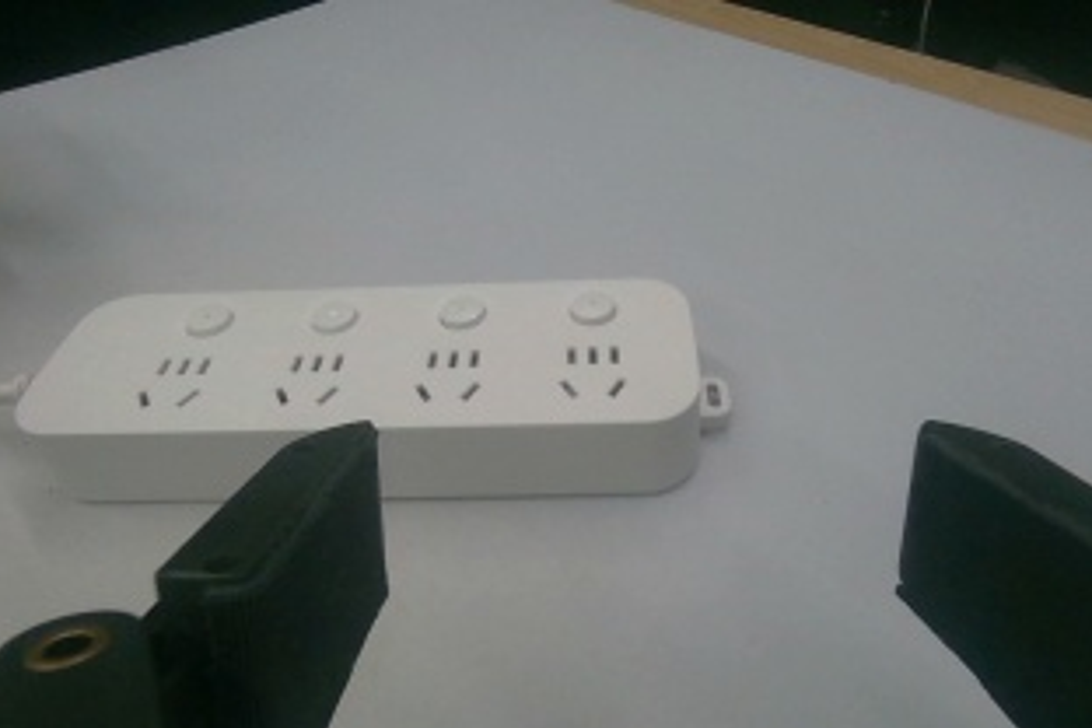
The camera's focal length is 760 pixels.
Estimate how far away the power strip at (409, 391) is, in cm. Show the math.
True span ~ 21.8 cm
Endpoints: (22, 402), (721, 383)
Apparent span = sqrt((721 - 22)**2 + (402 - 383)**2) = 699 px
Distance from the camera = focal length * true span / apparent span = 760 * 21.8 / 699 = 23.7 cm
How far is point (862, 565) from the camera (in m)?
0.211
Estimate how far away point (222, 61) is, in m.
0.515
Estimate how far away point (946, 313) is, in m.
0.288
